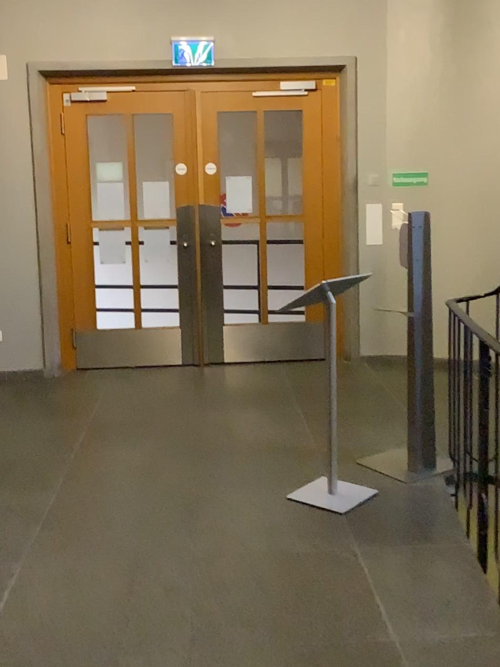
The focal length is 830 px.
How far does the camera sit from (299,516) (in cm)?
386

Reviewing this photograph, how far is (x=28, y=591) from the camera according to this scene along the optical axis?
3215mm

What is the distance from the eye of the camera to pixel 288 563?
3.40 m

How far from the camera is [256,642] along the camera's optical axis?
2.85 meters

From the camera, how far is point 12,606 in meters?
3.10

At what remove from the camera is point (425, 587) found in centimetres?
317

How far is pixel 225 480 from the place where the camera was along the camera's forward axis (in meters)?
4.30

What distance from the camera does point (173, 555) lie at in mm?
3490

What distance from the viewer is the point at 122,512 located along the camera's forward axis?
3.93 m

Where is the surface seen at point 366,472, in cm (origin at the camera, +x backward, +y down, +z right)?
(-437, 72, 60)
